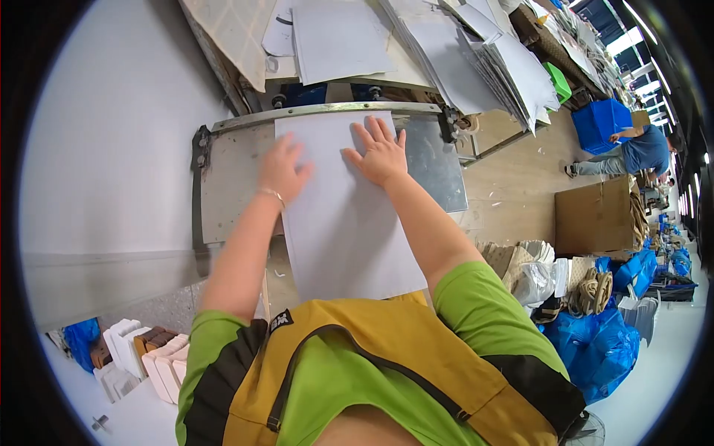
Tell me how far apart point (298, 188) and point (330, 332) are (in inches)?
10.72

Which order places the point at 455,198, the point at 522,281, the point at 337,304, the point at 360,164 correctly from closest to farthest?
the point at 337,304
the point at 360,164
the point at 455,198
the point at 522,281

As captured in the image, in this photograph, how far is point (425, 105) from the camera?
512 millimetres

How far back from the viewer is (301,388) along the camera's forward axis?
0.554 feet

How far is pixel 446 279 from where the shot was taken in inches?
11.31

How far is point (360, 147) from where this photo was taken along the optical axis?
0.460 meters

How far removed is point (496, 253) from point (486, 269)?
3.980 ft

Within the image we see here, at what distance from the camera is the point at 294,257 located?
0.431m

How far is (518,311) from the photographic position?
0.197 meters

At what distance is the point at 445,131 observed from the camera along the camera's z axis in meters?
0.513

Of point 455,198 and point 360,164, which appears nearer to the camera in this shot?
point 360,164

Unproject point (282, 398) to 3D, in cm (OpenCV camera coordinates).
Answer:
(-8.1, 17.0, 15.4)

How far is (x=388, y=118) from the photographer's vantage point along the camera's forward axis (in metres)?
0.490

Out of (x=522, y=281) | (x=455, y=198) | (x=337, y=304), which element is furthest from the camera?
(x=522, y=281)

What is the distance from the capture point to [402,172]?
1.332ft

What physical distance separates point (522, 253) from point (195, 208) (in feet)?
4.883

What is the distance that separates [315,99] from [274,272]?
92.2 centimetres

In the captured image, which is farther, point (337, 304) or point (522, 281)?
point (522, 281)

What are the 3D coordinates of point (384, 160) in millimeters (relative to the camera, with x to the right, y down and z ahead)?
(32, -114, 438)

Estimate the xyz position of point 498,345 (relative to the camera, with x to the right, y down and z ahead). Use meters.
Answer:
(0.129, 0.126, 0.173)

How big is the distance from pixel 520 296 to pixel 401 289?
3.274 feet

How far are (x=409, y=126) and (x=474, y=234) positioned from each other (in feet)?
3.674
